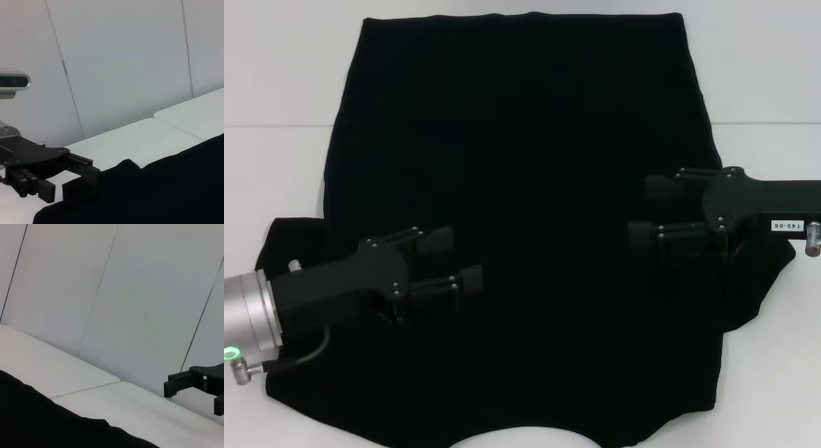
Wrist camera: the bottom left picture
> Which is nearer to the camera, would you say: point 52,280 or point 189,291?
Looks like point 189,291.
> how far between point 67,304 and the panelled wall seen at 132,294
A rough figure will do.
263 millimeters or so.
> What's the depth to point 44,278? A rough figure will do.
Point 44,278 sits about 1126 millimeters away.
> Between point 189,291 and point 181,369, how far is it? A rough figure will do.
Approximately 250 millimeters.
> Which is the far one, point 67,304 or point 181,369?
Point 67,304 is further.
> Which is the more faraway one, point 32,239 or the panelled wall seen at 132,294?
Point 32,239, I'd say.
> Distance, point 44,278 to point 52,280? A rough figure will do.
My estimate is 39 millimeters.
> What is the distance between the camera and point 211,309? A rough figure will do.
Around 876 millimeters.
